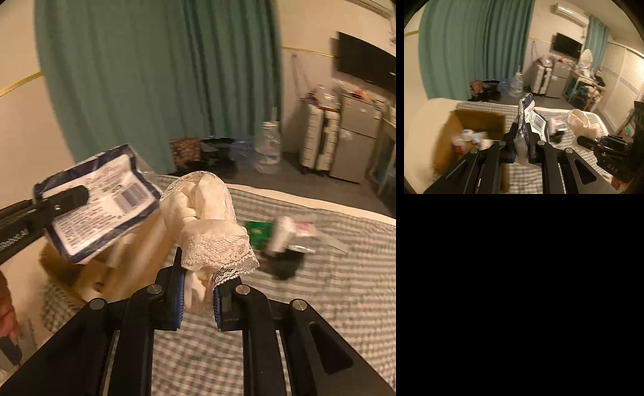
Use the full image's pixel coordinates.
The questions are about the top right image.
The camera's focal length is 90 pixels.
**Question:** Give me the range from the camera to the box at pixel (476, 123). [centimetres] Roughly is fine.
**Answer:** 36 centimeters

**Question:** Give me the range from the camera to pixel (447, 86). [centimetres] Roughly is fine.
**Answer:** 73 centimeters

**Question:** Give me the range from the camera to pixel (479, 76). [centimetres] Roughly is fine.
**Answer:** 175 centimeters

**Question:** Give me the range from the camera to pixel (488, 177). [centimetres] Roughly is fine.
**Answer:** 4 centimeters

**Question:** Give me the range from the camera to pixel (594, 108). [centimetres] Roughly is fine.
**Answer:** 142 centimeters

